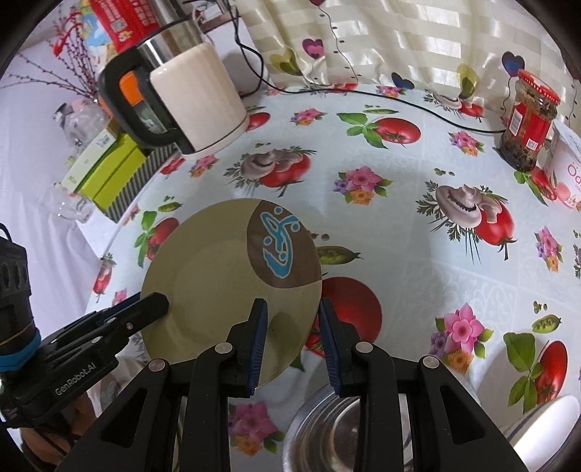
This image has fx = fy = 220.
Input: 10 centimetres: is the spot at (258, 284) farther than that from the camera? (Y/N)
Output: Y
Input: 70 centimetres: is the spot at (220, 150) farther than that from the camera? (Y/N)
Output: N
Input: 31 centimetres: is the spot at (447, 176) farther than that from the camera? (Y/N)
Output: N
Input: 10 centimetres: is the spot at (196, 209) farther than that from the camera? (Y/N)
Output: Y
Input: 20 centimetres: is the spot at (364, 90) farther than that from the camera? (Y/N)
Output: Y
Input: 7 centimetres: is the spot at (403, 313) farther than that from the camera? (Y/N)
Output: Y
